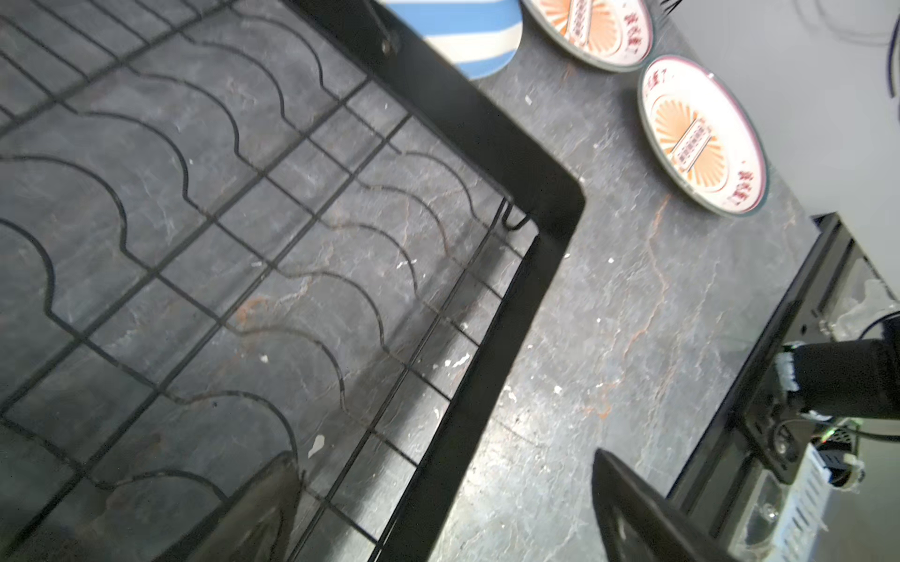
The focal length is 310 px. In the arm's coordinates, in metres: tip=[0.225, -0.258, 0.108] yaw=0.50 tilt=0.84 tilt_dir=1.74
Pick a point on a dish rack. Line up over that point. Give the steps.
Dish rack: at (288, 227)
Going straight down, the gripper lands at: (389, 426)
Gap right in the image ≈ -0.069 m
Gap up in the image ≈ 0.109 m
Image right, in the arm's axes = (cos(yaw), sin(yaw)) = (cos(0.50), sin(0.50)) = (0.878, 0.479)
Image up, in the arm's axes = (-sin(yaw), cos(yaw)) = (-0.479, 0.878)
Move = gap right * image right + gap up * image up = -0.069 * (0.878, 0.479) + 0.109 * (-0.479, 0.878) = (-0.113, 0.063) m
New position = tip + move = (0.225, -0.258) + (-0.113, 0.063) = (0.112, -0.195) m
Length of the move = sqrt((-0.113)^2 + 0.063^2) = 0.129 m
Lined up before moving (within 0.02 m)? 0.129 >= 0.02, so no
